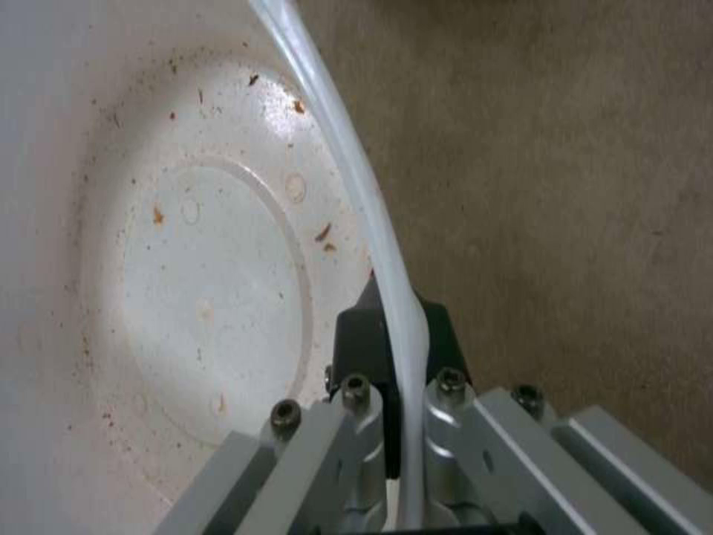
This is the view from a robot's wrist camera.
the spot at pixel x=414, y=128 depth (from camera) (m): 0.715
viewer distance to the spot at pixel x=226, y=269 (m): 0.198
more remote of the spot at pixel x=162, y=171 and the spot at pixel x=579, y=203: spot at pixel x=579, y=203
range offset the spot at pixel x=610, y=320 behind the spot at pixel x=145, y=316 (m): 0.396
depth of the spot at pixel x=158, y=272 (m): 0.207
